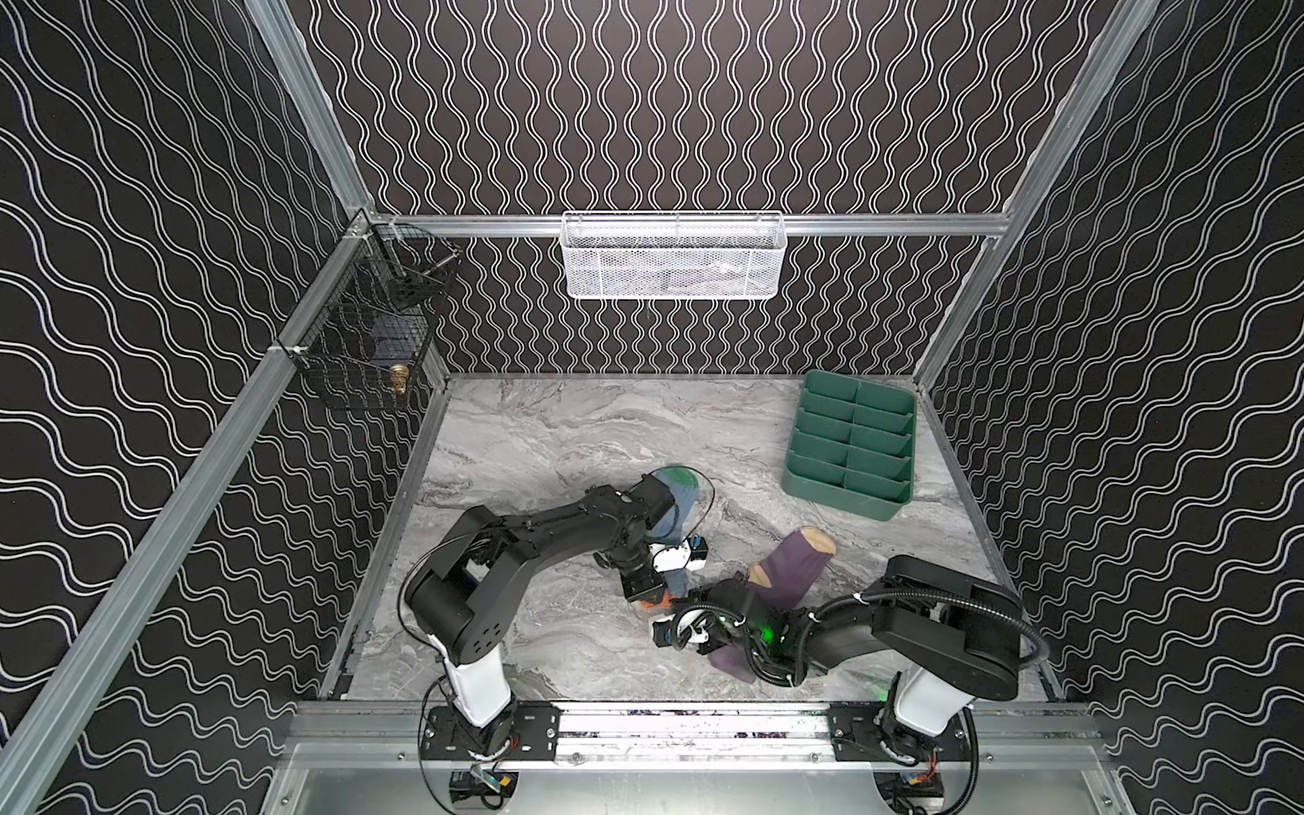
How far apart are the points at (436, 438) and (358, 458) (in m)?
0.196
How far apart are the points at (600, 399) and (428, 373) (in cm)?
43.0
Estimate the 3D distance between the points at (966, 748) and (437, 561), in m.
0.794
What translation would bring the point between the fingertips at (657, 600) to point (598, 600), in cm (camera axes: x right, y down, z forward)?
-10.4, 0.5, 1.7
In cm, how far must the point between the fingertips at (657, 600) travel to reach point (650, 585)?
10.7
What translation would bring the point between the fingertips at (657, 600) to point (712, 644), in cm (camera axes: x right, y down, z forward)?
8.6, 4.6, -7.2
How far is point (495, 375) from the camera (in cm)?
127.1
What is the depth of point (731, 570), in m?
0.925
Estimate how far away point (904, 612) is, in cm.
48.8
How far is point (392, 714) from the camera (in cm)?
79.6
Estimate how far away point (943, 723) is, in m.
0.603
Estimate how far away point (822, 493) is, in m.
0.954
